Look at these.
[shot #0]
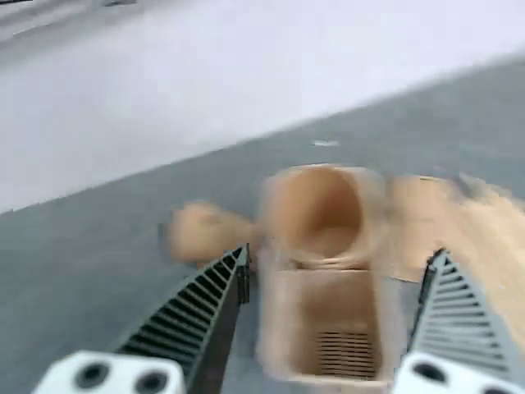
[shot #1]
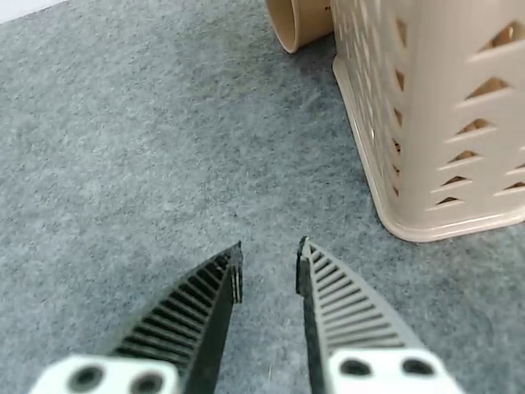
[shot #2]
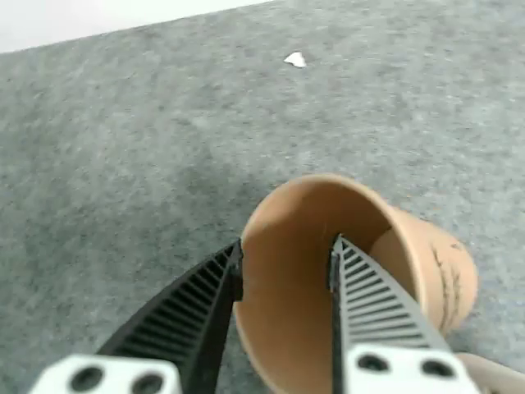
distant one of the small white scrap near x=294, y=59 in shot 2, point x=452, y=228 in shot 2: small white scrap near x=294, y=59 in shot 2
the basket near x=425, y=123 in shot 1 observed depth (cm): 11
